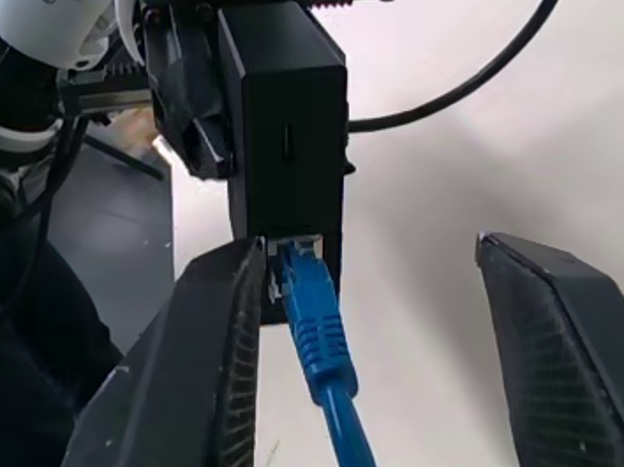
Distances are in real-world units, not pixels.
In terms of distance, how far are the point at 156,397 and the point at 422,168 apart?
0.925ft

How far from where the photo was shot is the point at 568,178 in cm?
28.4

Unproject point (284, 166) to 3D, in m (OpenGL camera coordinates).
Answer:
(-0.005, 0.013, -0.129)

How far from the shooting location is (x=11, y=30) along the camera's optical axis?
0.829 feet

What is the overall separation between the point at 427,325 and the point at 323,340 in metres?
0.16

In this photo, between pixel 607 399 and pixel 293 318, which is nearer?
pixel 607 399

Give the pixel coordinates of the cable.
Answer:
(335, 399)

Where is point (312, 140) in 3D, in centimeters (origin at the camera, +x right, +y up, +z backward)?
(0.0, 1.7, -12.8)

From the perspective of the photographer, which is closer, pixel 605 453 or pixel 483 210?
pixel 605 453

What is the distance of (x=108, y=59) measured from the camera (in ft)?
0.91

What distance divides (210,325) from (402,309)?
0.710 ft

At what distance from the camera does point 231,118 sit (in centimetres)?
13.8

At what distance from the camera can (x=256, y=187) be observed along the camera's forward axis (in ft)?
0.43

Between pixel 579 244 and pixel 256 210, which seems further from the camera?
pixel 579 244

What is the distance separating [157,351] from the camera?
6.9 centimetres

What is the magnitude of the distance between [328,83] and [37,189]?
0.971 ft

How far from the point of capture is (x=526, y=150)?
0.31 metres

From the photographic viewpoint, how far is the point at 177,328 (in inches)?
2.82
